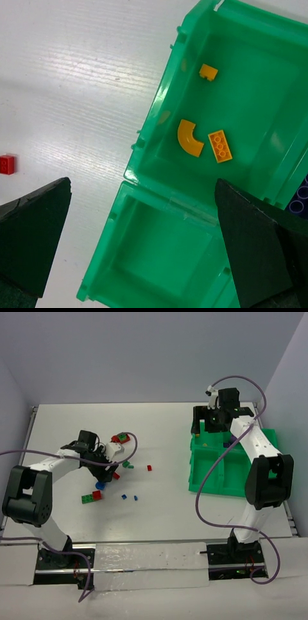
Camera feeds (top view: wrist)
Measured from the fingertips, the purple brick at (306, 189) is 181 mm away.
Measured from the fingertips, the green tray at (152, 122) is 75 mm away.
